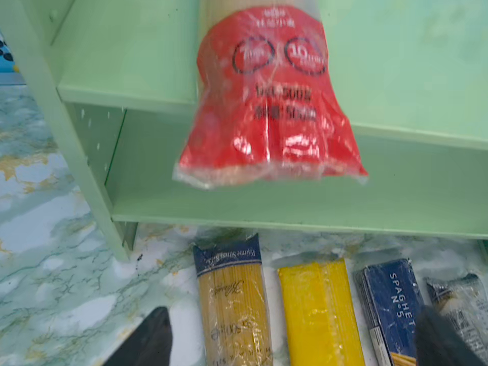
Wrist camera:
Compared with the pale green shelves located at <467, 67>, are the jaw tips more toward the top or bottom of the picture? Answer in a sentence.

The jaw tips are closer to the bottom edge than the pale green shelves located at <467, 67>.

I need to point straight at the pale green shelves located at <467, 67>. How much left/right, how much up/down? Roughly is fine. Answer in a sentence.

You point straight at the pale green shelves located at <467, 67> after moving 143mm to the right and 9mm up.

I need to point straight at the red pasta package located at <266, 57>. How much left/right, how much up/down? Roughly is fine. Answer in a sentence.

You point straight at the red pasta package located at <266, 57> after moving 9mm to the left and 48mm up.

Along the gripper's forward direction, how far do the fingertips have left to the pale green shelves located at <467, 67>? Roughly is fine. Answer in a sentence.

The approach-axis offset between the TCP and the pale green shelves located at <467, 67> is 200mm.

